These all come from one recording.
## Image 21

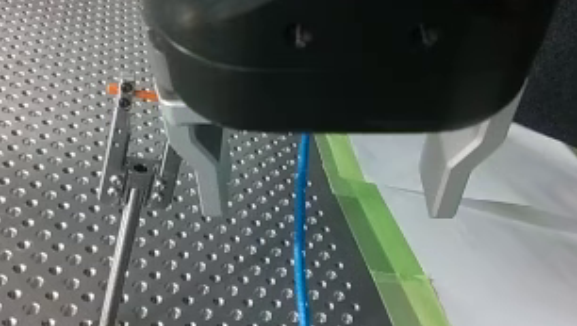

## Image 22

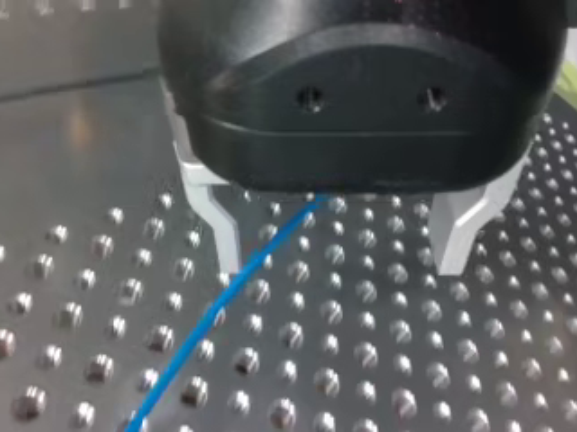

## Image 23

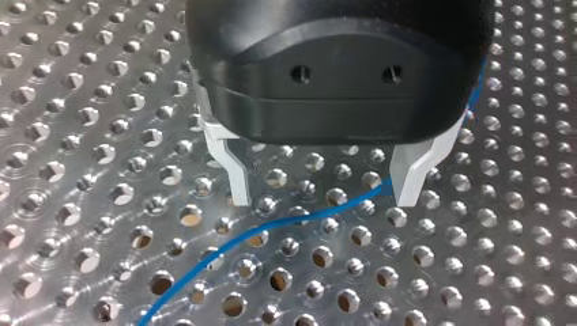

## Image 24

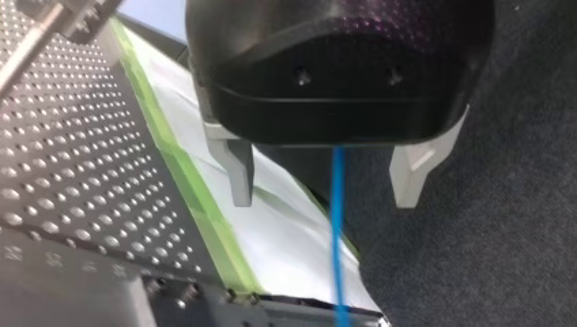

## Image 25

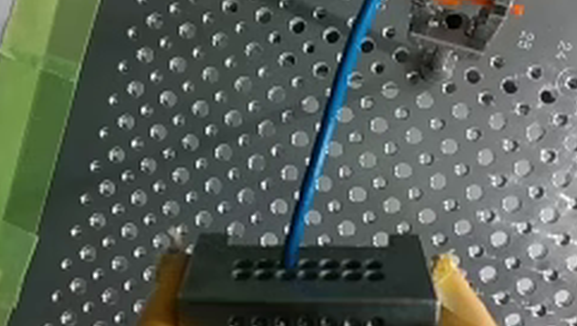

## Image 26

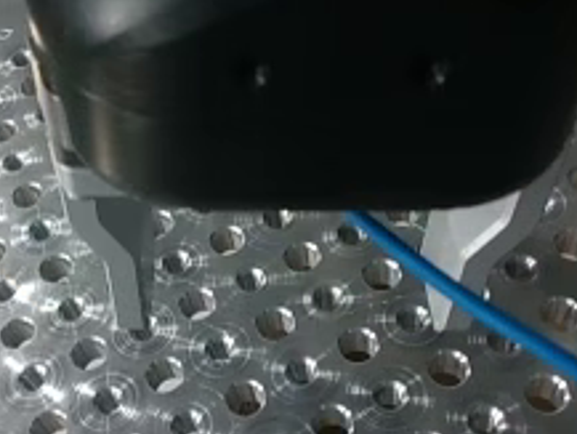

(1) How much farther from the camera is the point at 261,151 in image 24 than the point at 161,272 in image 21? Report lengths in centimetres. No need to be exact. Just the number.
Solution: 50
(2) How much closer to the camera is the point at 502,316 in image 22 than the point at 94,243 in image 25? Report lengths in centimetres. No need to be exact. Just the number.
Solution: 19
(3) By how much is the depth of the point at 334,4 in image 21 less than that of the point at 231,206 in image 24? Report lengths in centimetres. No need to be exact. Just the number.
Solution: 39
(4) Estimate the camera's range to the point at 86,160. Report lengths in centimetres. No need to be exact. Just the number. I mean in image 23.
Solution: 17
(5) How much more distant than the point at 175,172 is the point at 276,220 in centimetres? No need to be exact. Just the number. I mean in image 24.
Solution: 14
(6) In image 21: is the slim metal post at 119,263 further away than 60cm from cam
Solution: No
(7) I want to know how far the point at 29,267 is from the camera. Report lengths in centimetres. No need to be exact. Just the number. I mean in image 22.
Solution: 18
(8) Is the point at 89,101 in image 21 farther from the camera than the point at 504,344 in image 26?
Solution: Yes
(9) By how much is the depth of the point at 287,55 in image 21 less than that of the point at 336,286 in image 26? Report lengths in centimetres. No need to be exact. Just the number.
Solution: 11
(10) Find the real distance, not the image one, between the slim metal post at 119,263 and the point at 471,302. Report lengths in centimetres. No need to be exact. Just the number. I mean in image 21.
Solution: 29
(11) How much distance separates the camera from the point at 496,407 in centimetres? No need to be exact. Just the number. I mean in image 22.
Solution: 20
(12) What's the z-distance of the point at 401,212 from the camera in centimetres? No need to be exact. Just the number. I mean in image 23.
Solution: 19
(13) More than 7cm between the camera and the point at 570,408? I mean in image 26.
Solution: Yes
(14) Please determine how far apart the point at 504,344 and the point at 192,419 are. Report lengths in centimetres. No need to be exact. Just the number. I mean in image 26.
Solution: 7
